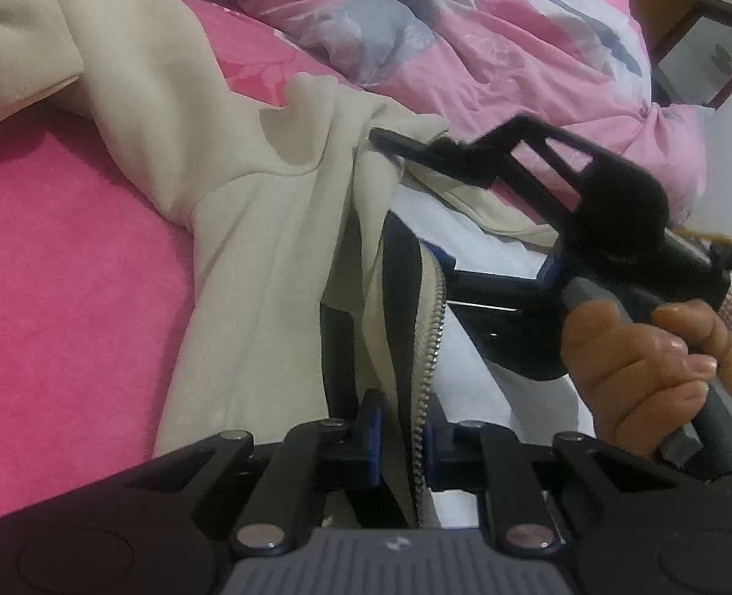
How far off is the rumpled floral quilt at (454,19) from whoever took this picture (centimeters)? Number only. 57.5
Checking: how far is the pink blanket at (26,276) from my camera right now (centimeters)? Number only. 11.2
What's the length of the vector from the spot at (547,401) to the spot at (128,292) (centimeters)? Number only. 22.9
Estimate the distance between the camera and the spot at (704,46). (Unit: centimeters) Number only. 186.3
